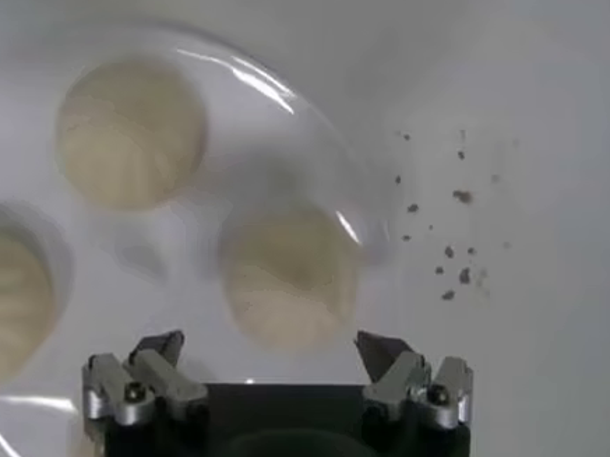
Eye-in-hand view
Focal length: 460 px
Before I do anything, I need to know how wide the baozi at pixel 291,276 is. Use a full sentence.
The physical width of the baozi at pixel 291,276 comes out to 0.086 meters.
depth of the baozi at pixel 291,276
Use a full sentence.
From the lens, the baozi at pixel 291,276 is about 0.284 meters away.
